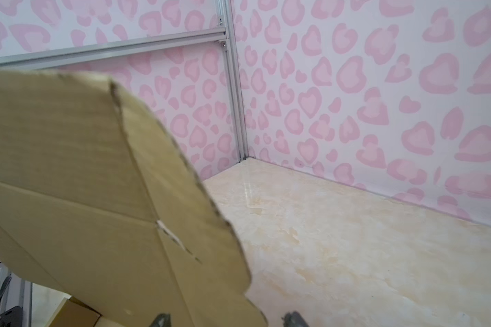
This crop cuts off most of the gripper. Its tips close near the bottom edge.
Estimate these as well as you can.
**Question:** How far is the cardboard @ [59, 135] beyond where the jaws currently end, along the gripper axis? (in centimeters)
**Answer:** 0.9 cm

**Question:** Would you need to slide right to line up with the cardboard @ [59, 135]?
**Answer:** nope

